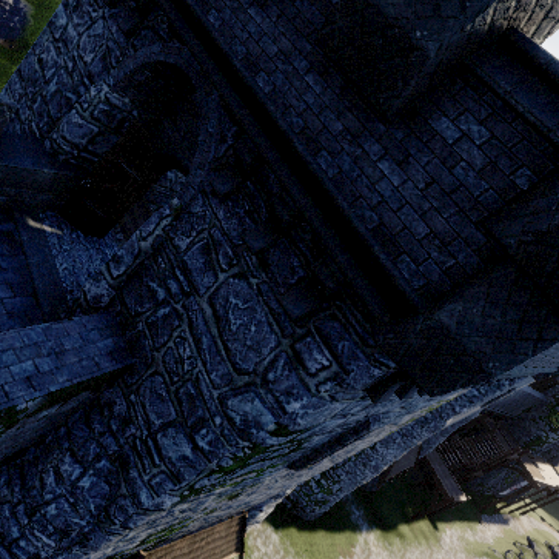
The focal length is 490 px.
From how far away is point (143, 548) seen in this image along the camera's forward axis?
10909mm

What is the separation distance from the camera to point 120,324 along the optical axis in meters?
7.41

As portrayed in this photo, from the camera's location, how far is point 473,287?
452 cm

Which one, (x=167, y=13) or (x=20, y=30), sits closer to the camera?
(x=167, y=13)

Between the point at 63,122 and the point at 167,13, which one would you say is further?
the point at 63,122

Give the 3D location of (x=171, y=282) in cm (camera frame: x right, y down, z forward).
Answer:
(-160, 4, 701)

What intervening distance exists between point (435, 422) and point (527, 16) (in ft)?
72.2

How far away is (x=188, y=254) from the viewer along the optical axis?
22.7ft

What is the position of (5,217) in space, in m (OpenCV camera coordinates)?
(-5.03, -1.13, 8.31)

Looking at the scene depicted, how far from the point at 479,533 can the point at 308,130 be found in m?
46.1

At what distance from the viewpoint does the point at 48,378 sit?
5728 mm

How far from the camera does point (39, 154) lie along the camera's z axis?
8.50 m

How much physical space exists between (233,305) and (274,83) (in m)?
2.81

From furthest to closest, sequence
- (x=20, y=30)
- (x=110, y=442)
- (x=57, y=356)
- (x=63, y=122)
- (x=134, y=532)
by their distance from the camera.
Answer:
(x=20, y=30)
(x=63, y=122)
(x=134, y=532)
(x=110, y=442)
(x=57, y=356)

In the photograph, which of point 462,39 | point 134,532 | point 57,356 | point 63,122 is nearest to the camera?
point 462,39

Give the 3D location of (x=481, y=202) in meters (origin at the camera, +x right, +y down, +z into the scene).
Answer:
(1.73, -0.69, 4.70)

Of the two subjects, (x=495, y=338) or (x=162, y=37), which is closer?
(x=495, y=338)

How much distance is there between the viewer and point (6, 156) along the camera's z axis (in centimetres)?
769

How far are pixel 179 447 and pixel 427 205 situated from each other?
432 cm

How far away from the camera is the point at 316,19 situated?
5.83 metres

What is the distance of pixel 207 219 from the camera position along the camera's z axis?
269 inches

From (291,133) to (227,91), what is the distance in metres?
1.39

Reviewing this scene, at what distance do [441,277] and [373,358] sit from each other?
1.26 m
